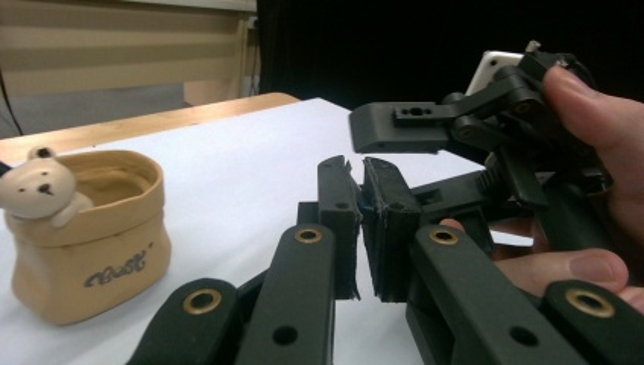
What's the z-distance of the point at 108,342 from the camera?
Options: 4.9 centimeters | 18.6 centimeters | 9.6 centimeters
18.6 centimeters
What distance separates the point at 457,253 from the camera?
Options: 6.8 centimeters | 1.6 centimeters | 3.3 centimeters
6.8 centimeters
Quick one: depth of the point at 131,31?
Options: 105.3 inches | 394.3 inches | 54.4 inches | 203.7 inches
54.4 inches
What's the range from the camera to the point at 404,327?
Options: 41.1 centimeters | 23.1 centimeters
23.1 centimeters
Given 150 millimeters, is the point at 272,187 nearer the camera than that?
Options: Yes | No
No
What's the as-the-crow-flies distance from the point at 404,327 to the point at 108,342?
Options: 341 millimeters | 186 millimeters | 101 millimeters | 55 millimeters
186 millimeters
